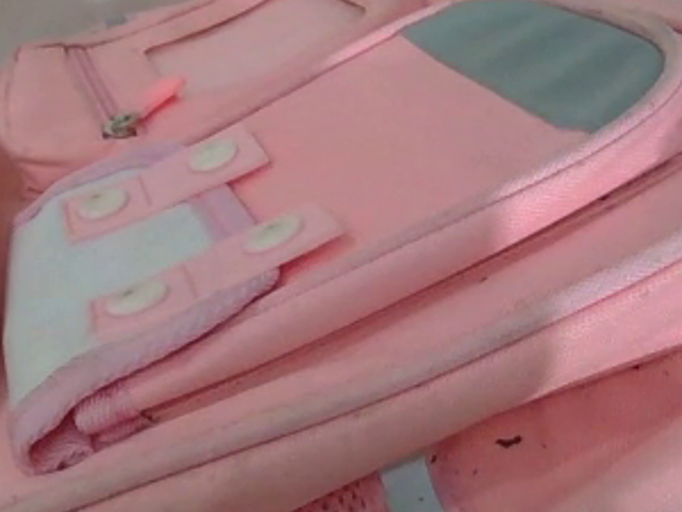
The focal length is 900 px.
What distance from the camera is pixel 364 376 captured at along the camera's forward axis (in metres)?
0.160

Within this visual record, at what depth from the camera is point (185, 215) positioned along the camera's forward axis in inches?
8.90

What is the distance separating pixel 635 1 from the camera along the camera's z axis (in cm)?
25.1

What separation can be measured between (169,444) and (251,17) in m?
0.249

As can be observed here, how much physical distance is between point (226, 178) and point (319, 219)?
50 millimetres

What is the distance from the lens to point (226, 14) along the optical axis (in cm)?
37.3

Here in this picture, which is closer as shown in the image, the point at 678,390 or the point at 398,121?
the point at 678,390

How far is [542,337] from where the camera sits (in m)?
0.160

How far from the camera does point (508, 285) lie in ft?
0.562

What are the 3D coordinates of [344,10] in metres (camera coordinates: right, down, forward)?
(0.001, -0.090, 0.333)

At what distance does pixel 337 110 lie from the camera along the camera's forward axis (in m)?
0.249

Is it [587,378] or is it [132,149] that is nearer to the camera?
[587,378]

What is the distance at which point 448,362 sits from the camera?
158 millimetres

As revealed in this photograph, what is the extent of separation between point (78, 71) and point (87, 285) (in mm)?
162

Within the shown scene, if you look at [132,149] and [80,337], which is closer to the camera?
[80,337]

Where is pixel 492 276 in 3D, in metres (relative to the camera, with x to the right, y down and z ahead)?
(0.029, 0.004, 0.176)

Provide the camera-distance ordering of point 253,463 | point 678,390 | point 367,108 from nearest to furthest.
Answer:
1. point 253,463
2. point 678,390
3. point 367,108

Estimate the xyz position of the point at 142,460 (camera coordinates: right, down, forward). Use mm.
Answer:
(-35, 37, 156)

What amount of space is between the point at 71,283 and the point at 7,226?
0.183ft

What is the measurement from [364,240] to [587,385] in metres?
0.053

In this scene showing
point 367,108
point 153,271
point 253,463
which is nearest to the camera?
point 253,463

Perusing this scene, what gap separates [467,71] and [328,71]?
0.053 meters

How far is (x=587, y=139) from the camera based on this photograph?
0.599ft
